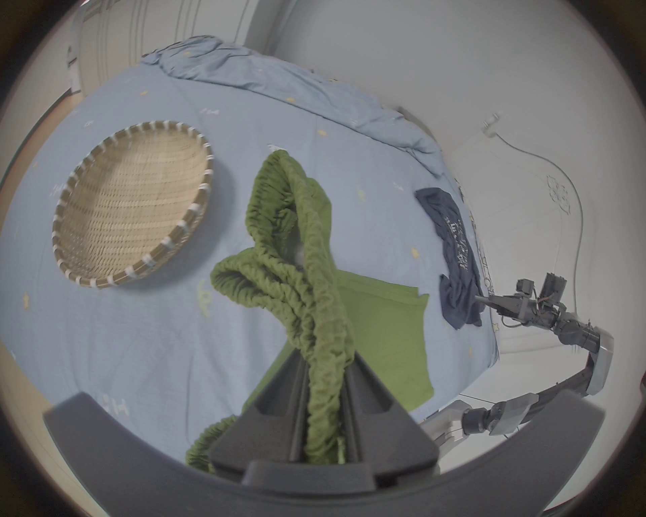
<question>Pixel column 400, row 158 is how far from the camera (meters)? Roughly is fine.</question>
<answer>0.65 m.</answer>
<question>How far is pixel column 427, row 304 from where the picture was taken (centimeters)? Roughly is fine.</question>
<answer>41 cm.</answer>
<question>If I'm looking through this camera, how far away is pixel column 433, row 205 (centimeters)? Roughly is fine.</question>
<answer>59 cm.</answer>
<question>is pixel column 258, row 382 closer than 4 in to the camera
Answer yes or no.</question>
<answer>No.</answer>
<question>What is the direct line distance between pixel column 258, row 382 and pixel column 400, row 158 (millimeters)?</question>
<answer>870 mm.</answer>
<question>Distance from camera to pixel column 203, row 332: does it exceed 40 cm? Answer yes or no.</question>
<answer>No.</answer>
